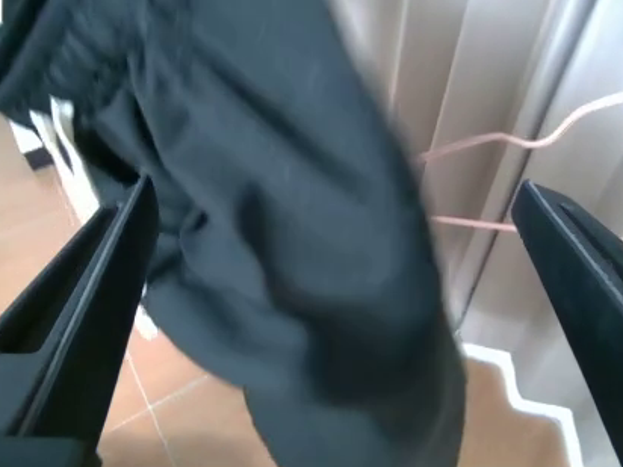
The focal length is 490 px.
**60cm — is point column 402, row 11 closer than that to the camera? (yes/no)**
no

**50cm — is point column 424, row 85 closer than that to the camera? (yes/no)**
no

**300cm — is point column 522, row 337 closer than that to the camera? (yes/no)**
yes

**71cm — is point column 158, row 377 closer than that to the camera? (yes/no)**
no

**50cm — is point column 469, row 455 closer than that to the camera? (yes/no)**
no

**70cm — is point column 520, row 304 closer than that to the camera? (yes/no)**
no

